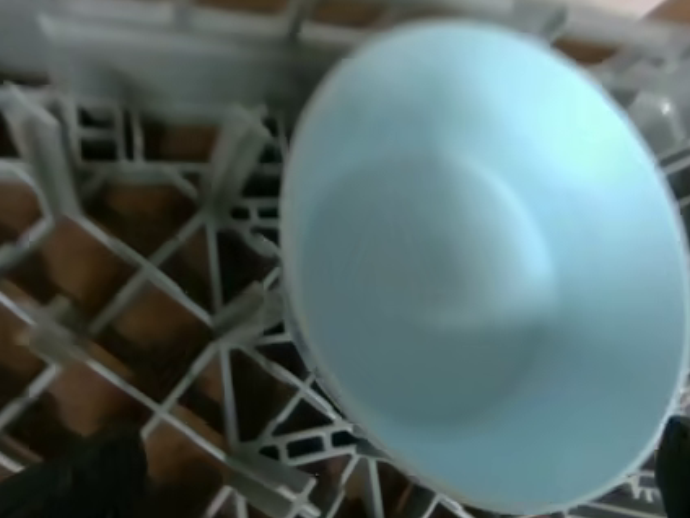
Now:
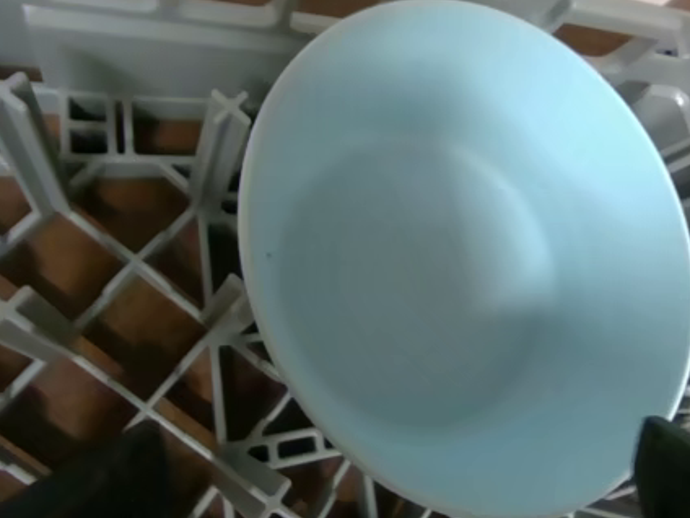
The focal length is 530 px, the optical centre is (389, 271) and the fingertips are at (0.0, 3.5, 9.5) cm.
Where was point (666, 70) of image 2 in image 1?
[654, 79]
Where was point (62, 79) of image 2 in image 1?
[73, 87]
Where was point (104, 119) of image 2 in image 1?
[113, 126]
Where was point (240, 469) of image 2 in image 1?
[256, 469]
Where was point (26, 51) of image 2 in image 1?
[38, 59]
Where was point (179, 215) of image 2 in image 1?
[186, 221]
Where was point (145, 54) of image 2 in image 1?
[160, 64]
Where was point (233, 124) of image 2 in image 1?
[253, 136]
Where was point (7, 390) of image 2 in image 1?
[23, 395]
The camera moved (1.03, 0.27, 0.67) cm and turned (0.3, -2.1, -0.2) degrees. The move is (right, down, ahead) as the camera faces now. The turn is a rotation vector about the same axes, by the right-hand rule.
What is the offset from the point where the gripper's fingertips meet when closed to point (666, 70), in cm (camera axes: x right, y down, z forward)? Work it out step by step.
Match in image 1: (654, 79)
Lens distortion: small
Corrected for the turn = (654, 79) rotated by (-0.3, 2.1, 0.2) degrees = (679, 79)
Shift in x = 679 - 666 = 13 px
Pixels from centre = 679 - 389 = 290 px
Depth = (focal length * move right - pixels from centre * move ahead) / shift = (530 * 1.03 - 290 * 0.67) / 13 = (545.9 - 194.3) / 13 = 351.6 / 13 = 27.0 cm
Right of the camera ≈ 14.2 cm
Down from the camera ≈ -10.4 cm
From the fingertips = (right, down, depth) - fingertips = (14.2, -10.4, 27.0) - (0.0, 3.5, 9.5) = (14.2, -13.9, 17.5) cm
Would the fingertips close on that exact spot? no
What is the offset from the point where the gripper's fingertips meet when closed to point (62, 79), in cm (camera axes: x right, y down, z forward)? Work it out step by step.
Match in image 1: (73, 87)
Lens distortion: small
Corrected for the turn = (73, 87) rotated by (-0.3, 2.1, 0.2) degrees = (100, 93)
Shift in x = 100 - 62 = 38 px
Pixels from centre = 100 - 389 = -289 px
Depth = (focal length * move right - pixels from centre * move ahead) / shift = (530 * 1.03 - (-289) * 0.67) / 38 = (545.9 - (-193.63)) / 38 = 739.53 / 38 = 19.5 cm
Right of the camera ≈ -12.2 cm
Down from the camera ≈ -7.2 cm
From the fingertips = (right, down, depth) - fingertips = (-12.2, -7.2, 19.5) - (0.0, 3.5, 9.5) = (-12.2, -10.7, 10.0) cm
Would the fingertips close on that exact spot? no
